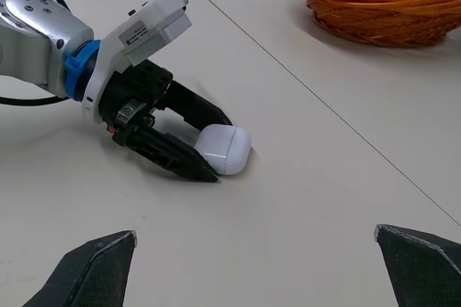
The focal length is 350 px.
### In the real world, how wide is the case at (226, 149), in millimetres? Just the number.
48

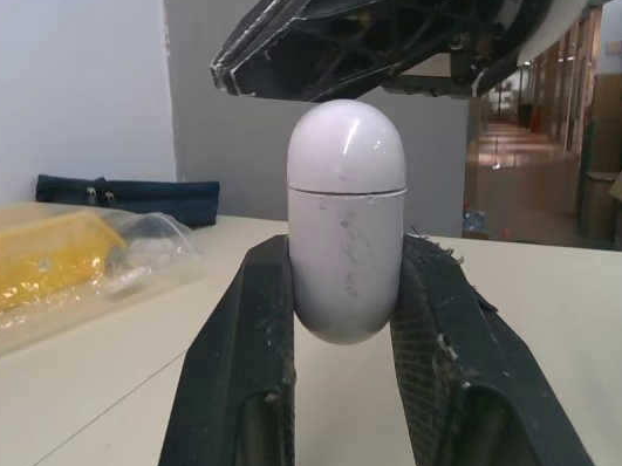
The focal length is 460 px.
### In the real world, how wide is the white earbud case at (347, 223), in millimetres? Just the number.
20

